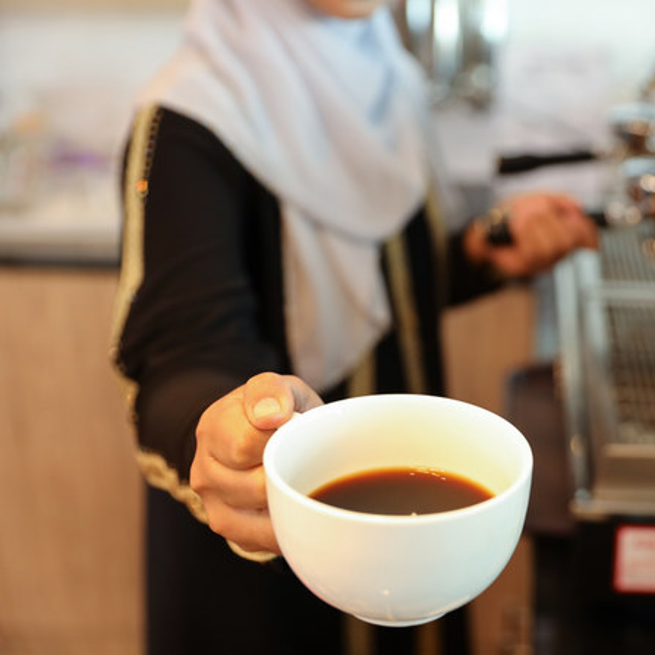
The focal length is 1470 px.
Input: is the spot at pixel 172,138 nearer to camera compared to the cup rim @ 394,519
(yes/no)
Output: no
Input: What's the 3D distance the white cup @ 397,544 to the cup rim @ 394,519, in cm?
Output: 1.1 cm
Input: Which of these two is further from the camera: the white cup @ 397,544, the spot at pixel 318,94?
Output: the spot at pixel 318,94
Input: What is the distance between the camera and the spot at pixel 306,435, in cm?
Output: 64.3 cm
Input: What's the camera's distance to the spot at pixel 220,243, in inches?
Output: 37.3 in
